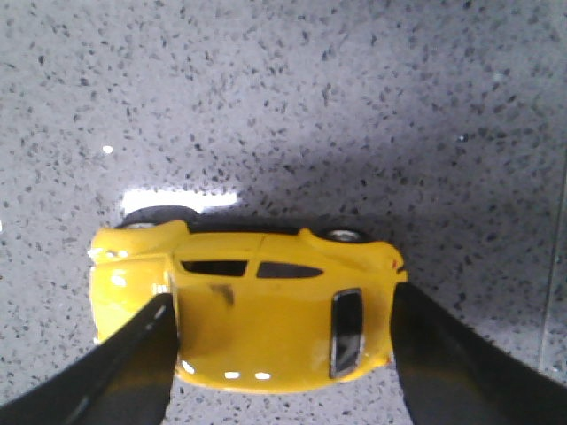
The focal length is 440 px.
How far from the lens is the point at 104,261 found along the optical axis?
0.13 m

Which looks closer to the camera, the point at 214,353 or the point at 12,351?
the point at 214,353

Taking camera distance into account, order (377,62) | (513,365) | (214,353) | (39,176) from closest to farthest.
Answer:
(513,365), (214,353), (377,62), (39,176)

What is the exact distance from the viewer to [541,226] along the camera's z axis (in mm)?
143

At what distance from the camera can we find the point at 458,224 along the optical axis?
5.75 inches

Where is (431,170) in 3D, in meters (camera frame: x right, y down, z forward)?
(0.049, -0.010, 0.144)

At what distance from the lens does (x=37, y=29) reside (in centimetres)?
15.0

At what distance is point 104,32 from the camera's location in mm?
147

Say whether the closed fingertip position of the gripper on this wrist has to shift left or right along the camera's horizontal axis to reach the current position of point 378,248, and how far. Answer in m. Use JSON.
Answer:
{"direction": "right", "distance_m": 0.026}

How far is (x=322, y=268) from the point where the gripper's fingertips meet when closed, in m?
0.02

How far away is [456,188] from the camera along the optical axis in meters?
0.14

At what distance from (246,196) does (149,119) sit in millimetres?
43

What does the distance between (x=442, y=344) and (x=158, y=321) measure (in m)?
0.06

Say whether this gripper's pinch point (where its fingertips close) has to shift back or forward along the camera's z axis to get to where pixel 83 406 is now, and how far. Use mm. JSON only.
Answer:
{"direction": "back", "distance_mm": 50}

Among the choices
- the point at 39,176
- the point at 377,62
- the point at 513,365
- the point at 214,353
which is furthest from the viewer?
the point at 39,176

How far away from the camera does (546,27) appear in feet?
0.43

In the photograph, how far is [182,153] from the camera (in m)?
0.15

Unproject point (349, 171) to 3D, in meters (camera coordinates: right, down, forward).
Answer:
(0.023, -0.010, 0.147)

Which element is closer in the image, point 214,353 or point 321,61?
point 214,353

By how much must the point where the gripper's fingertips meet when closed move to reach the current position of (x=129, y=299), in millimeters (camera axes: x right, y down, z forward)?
(-45, -5, 7)

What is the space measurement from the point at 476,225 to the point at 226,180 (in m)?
0.09

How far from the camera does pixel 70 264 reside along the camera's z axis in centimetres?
16.6

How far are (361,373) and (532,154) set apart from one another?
0.283 feet

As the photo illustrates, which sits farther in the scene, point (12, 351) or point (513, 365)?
point (12, 351)

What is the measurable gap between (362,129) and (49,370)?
0.15 metres

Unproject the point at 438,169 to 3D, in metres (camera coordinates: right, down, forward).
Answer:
(0.052, -0.011, 0.143)
